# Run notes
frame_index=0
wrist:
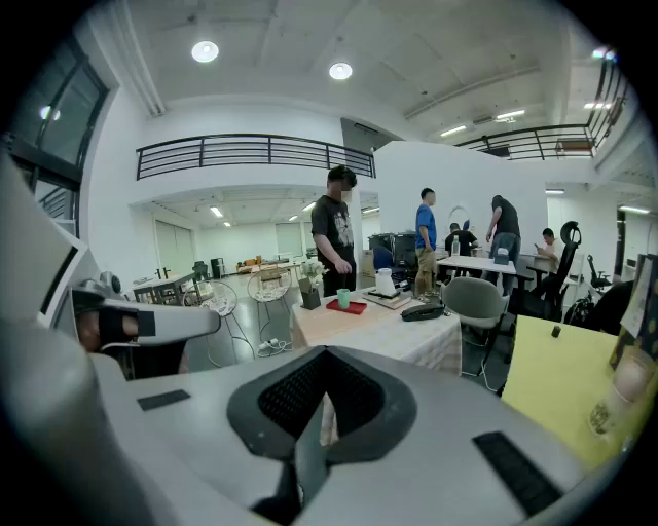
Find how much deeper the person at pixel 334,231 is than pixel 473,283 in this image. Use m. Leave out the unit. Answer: 0.63
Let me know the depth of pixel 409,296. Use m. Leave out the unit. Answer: 0.77
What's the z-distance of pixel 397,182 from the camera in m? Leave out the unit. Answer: 3.41
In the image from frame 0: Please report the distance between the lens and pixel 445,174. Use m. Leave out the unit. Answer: 2.38
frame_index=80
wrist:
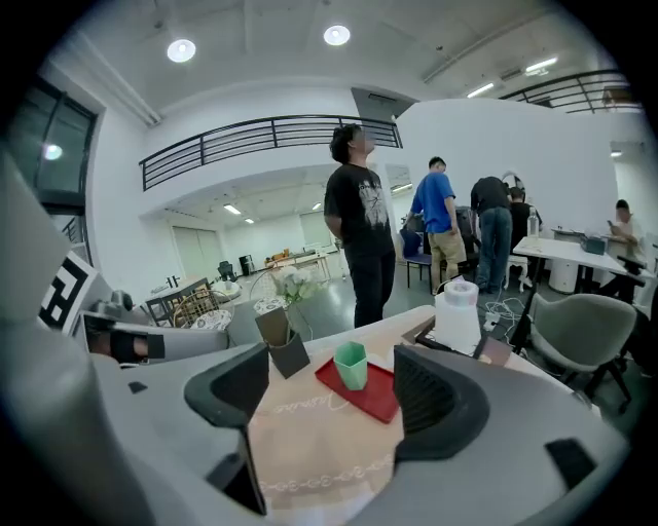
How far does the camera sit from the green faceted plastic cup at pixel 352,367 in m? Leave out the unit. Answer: 0.24
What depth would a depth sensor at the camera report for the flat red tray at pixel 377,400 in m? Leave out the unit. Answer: 0.24
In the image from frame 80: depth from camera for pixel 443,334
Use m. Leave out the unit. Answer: 0.28
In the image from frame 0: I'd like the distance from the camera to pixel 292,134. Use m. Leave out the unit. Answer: 3.03
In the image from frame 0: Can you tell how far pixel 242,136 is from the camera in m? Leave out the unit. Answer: 2.46
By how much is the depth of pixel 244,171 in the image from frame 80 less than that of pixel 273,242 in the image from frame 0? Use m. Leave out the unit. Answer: 3.24
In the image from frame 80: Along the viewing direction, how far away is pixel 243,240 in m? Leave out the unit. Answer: 4.96
